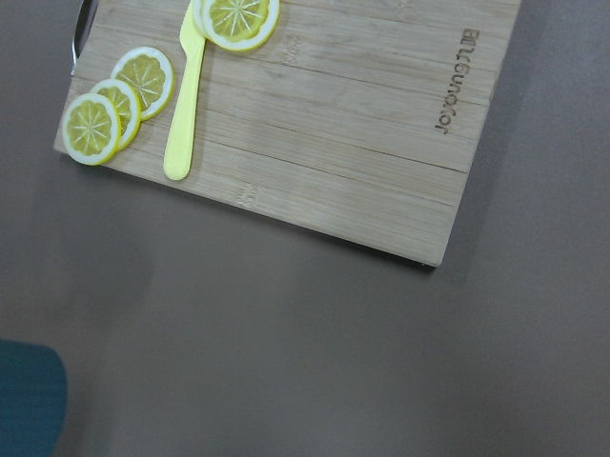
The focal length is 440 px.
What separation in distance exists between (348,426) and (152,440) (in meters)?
0.16

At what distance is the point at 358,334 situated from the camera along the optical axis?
1.016ft

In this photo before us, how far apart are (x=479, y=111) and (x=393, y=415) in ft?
0.69

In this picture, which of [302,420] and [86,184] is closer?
[302,420]

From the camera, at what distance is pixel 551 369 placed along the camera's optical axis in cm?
27.6

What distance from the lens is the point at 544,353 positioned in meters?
0.28

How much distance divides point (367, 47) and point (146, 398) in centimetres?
31.6

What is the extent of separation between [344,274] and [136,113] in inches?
7.91

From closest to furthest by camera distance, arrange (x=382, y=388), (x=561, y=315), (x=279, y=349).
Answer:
(x=561, y=315), (x=382, y=388), (x=279, y=349)

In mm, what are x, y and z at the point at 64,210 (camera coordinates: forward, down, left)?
(385, -14, 211)

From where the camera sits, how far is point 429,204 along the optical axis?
0.29m

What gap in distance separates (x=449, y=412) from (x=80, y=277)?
1.017 ft

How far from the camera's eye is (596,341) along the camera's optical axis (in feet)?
0.89

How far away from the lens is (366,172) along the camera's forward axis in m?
0.30

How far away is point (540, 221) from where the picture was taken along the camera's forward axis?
0.926 ft

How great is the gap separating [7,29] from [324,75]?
326 millimetres

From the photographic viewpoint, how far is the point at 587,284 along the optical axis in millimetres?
273

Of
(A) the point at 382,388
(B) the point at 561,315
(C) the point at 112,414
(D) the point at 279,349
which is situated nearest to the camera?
(B) the point at 561,315

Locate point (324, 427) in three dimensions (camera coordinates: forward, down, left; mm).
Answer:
(313, 143, -13)

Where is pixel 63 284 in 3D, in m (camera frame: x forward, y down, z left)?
(0.380, 0.049, 0.210)

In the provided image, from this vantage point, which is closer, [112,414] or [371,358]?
[371,358]

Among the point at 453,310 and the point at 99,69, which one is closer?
the point at 453,310

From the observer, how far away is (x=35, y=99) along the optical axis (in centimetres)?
40.1
